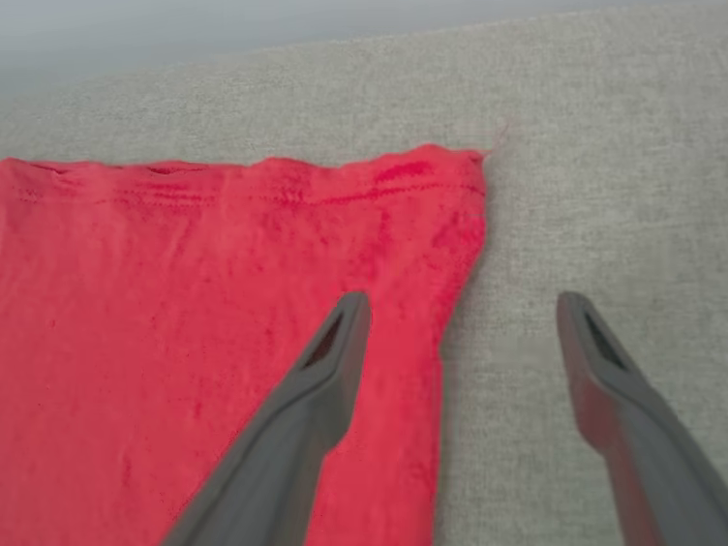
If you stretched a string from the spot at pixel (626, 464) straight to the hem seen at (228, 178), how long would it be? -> 20 centimeters or so.
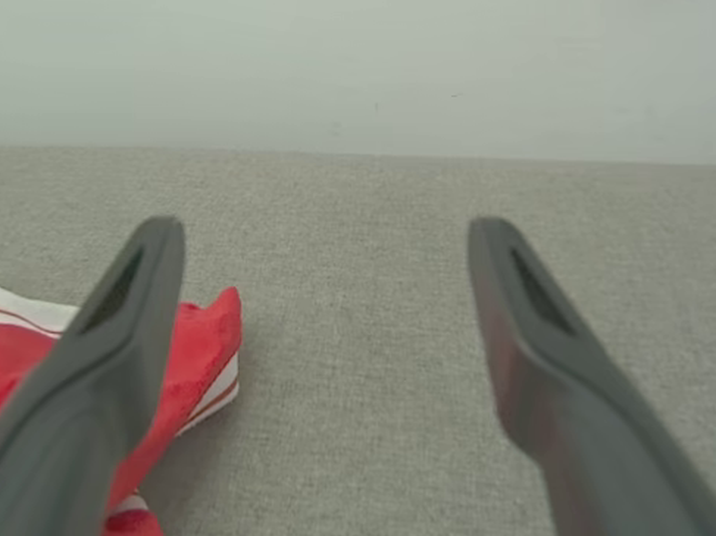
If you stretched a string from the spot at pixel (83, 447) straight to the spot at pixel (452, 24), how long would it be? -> 57 centimeters or so.
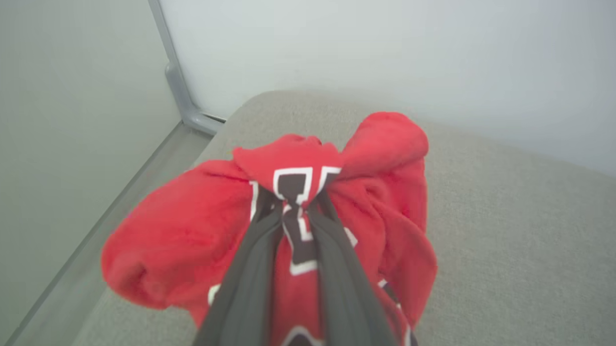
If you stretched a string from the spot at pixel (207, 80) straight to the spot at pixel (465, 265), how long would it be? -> 71 centimeters or so.
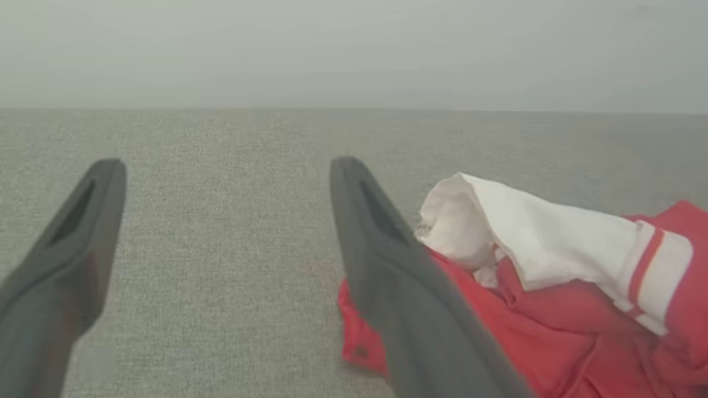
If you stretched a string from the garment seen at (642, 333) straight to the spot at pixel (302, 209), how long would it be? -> 18 centimeters or so.
